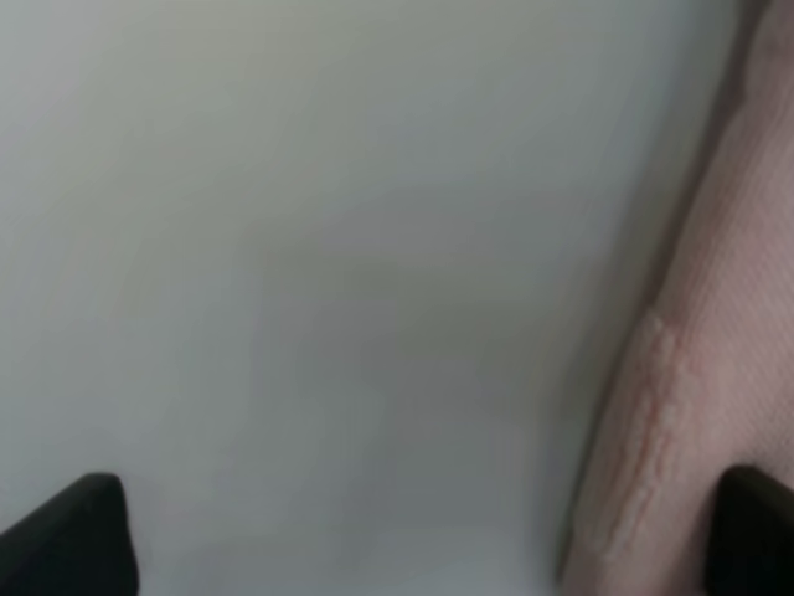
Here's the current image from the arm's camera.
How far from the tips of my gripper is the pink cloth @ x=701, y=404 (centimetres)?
I estimate 4.4 cm.
